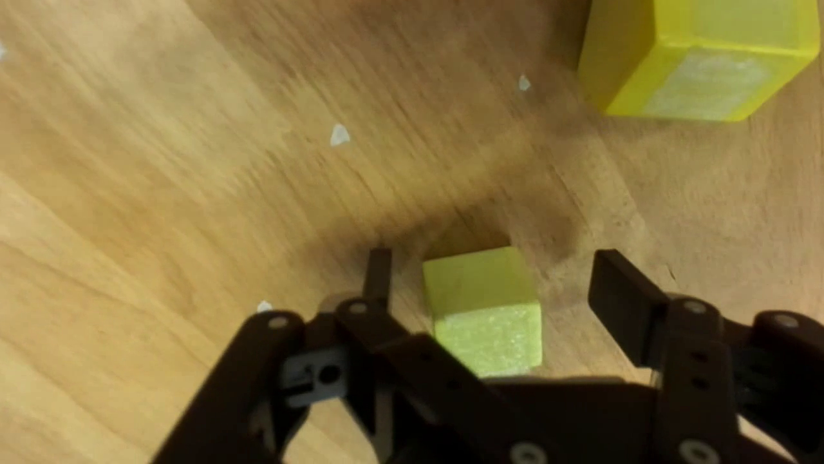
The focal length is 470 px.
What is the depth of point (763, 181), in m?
0.165
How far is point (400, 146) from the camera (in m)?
0.148
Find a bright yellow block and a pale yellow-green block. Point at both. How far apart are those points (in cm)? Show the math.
Bright yellow block: pixel (687, 58), depth ~ 10.5 cm
Pale yellow-green block: pixel (485, 307), depth ~ 14.3 cm
Gap in the image plane ~ 7.3 cm
Depth gap = 14.3 - 10.5 = 3.8 cm
Distance = sqrt(gap in the image plane**2 + depth gap**2) = sqrt(7.3**2 + 3.8**2) = 8.2 cm
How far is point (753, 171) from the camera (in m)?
0.163
